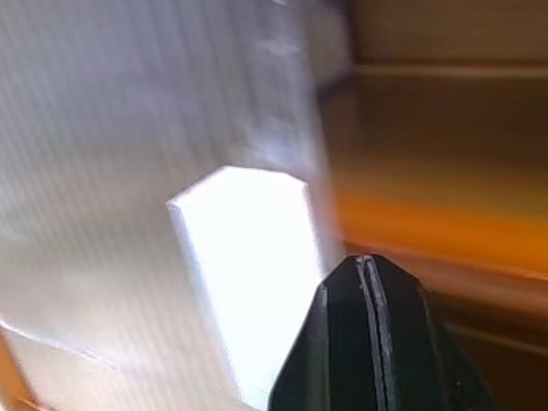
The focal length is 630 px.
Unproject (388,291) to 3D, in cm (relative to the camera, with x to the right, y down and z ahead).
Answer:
(1.7, 1.2, 8.9)

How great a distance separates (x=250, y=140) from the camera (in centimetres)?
16.1

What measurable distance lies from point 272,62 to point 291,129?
16 millimetres

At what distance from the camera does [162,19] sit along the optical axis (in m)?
0.163

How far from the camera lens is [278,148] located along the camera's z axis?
155 mm

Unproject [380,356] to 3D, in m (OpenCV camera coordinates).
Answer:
(0.014, 0.019, 0.078)

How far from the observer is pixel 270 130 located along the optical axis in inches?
6.09

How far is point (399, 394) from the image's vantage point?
72 millimetres

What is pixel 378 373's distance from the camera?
75 mm

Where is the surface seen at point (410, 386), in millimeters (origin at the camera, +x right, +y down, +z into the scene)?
(16, 22, 73)

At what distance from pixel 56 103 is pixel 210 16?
9.1cm

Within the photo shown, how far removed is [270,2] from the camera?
0.138 m

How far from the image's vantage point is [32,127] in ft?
0.781

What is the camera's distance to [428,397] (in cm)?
7.2
